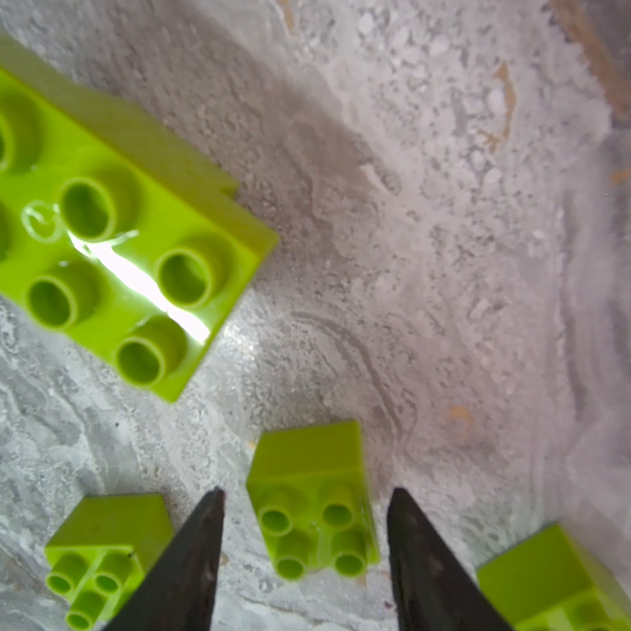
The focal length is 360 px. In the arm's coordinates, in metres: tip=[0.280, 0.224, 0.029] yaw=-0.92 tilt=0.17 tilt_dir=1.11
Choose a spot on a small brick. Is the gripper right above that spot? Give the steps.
Small brick: pixel (311, 502)
Where the gripper would land: (302, 511)
Offset right in the image ≈ 0.002 m
Offset up in the image ≈ 0.002 m
Image right, in the arm's axes = (cos(yaw), sin(yaw)) = (cos(-0.92), sin(-0.92)) = (0.606, -0.796)
Image up, in the arm's axes = (-sin(yaw), cos(yaw)) = (0.796, 0.606)
Move = offset right × image right + offset up × image up = 0.002 × (0.606, -0.796) + 0.002 × (0.796, 0.606) = (0.003, 0.000) m
Target = tip + move = (0.280, 0.224) + (0.003, 0.000) = (0.283, 0.224) m
Distance to move = √(0.003² + 0.000²) = 0.003 m
Lined up (within 0.02 m)? 0.003 < 0.02, so yes
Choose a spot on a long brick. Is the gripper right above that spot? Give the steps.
Long brick: pixel (40, 202)
Where the gripper would land: (302, 511)
Offset right in the image ≈ -0.039 m
Offset up in the image ≈ 0.075 m
Image right, in the arm's axes = (cos(yaw), sin(yaw)) = (cos(-0.92), sin(-0.92)) = (0.606, -0.796)
Image up, in the arm's axes = (-sin(yaw), cos(yaw)) = (0.796, 0.606)
Move = offset right × image right + offset up × image up = -0.039 × (0.606, -0.796) + 0.075 × (0.796, 0.606) = (0.036, 0.076) m
Target = tip + move = (0.280, 0.224) + (0.036, 0.076) = (0.316, 0.300) m
Distance to move = √(0.036² + 0.076²) = 0.084 m
Lined up (within 0.02 m)? 0.084 ≥ 0.02, so no
